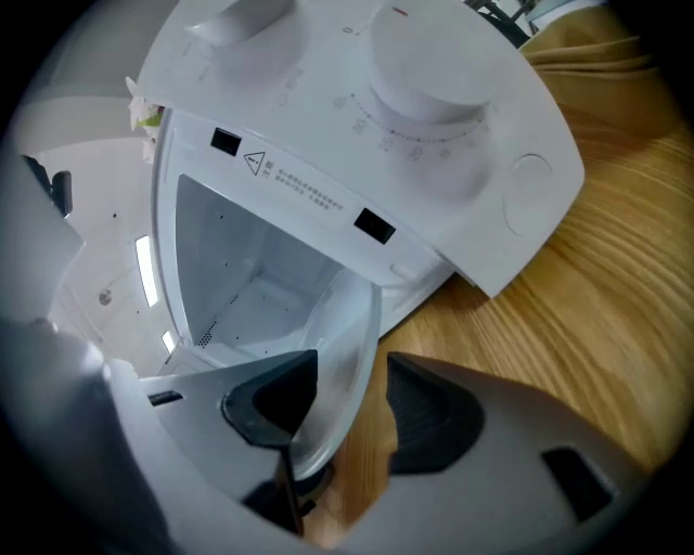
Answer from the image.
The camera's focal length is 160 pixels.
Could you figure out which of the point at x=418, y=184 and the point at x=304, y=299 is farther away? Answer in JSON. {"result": "point at x=304, y=299"}
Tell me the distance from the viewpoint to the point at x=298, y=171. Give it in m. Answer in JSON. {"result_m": 0.074}
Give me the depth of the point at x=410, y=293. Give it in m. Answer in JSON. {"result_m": 0.111}
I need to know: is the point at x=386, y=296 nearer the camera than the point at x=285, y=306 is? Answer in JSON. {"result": true}
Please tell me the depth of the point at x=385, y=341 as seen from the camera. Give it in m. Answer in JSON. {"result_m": 0.163}
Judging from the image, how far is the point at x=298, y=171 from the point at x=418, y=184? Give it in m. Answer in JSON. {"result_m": 0.059}
